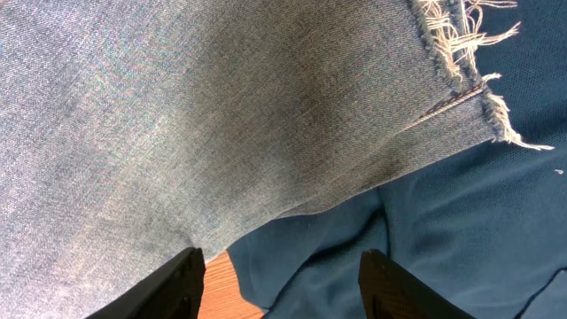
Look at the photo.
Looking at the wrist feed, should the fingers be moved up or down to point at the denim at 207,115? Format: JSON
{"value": "up"}
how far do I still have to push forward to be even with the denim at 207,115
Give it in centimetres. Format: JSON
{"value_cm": 7.2}
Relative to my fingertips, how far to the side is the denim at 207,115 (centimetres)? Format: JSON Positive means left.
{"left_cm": 3.8}
